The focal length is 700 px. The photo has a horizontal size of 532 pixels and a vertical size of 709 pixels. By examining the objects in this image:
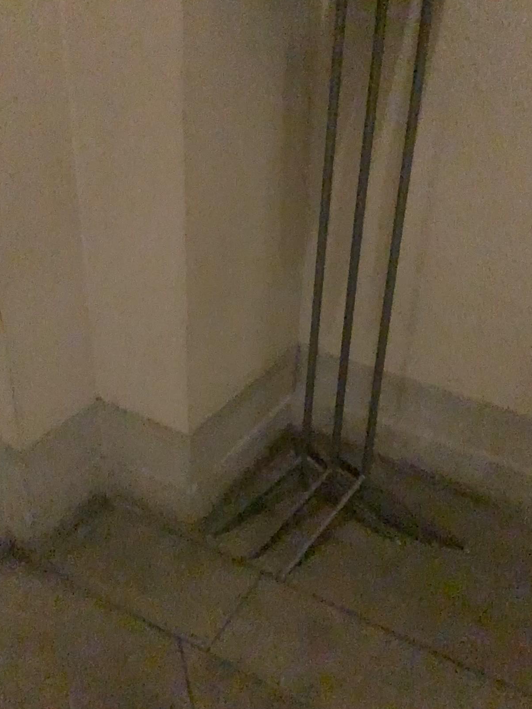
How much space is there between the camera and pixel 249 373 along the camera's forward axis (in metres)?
2.05

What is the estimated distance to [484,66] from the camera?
1.62 m

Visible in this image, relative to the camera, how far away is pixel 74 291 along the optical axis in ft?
5.68

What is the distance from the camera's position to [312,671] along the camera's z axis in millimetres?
1577

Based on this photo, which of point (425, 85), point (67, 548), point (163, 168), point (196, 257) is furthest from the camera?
point (67, 548)

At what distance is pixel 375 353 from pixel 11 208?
36.2 inches

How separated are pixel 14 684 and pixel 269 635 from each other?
0.56 meters

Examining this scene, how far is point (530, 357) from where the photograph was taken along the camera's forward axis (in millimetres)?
1869

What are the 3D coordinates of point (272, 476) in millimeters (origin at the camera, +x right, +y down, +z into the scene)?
(20, 357, 2072)

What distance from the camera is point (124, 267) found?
166 centimetres

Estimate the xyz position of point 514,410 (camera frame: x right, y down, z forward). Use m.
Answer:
(0.70, 0.16, 1.96)

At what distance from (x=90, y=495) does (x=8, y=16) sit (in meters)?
1.24

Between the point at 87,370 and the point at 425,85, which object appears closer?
the point at 425,85

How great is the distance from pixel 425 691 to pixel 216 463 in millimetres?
787

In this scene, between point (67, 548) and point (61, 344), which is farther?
point (67, 548)

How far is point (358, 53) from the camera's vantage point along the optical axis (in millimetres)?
1544

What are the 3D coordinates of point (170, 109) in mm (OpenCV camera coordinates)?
(-193, -496, 1403)

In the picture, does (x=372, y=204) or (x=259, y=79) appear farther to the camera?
(x=372, y=204)

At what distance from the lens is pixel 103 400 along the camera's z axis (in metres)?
1.89

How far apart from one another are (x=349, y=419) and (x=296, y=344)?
0.95ft

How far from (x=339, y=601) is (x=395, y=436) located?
0.61 metres

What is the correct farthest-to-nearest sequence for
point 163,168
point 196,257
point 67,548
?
point 67,548 → point 196,257 → point 163,168

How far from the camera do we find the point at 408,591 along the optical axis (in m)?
1.78
